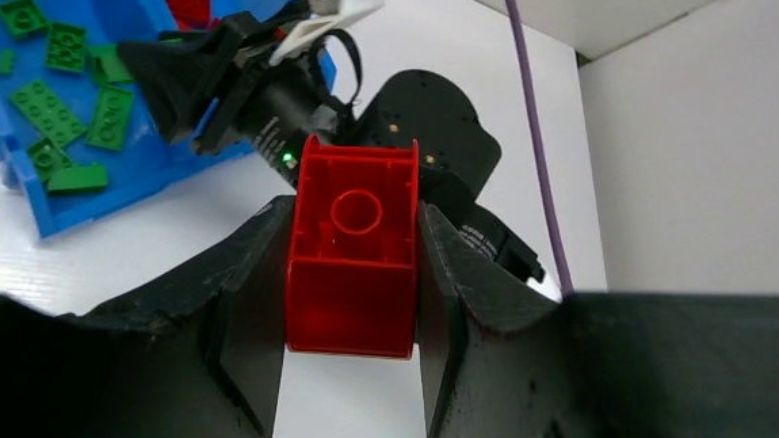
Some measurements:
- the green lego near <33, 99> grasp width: 3.1 cm
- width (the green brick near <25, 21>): 3.2 cm
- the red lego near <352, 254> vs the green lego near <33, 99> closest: the red lego
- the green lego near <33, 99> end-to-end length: 6.4 cm
